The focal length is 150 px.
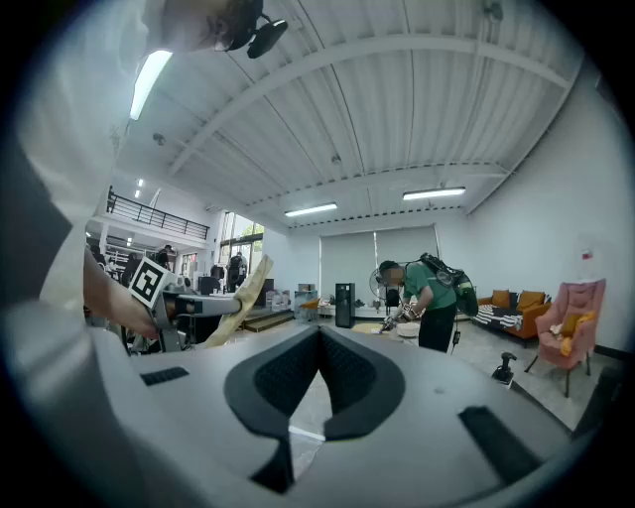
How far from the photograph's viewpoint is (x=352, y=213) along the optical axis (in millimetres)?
4177

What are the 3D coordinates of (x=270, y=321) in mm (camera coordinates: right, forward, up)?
(-1166, 3353, -1786)

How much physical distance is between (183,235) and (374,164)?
25.009 feet

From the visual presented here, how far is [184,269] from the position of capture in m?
6.062

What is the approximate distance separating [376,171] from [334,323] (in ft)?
11.698

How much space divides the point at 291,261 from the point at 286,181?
3.152 meters

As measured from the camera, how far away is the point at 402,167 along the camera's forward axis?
7.177ft

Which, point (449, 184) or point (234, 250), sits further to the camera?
point (234, 250)

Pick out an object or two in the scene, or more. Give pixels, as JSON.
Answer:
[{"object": "backpack", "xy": [466, 292]}, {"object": "pink armchair", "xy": [574, 317]}, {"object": "packet", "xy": [243, 297]}]

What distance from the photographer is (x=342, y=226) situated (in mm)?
4727

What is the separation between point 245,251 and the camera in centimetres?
618.2

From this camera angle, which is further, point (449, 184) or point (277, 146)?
point (449, 184)

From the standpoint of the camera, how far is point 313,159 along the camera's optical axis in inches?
84.72

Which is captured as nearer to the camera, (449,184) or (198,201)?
(449,184)

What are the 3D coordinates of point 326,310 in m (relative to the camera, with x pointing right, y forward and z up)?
(0.275, 4.284, -1.829)

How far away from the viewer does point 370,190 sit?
300.7 cm

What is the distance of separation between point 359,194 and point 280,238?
139.22 inches

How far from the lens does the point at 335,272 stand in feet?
15.335
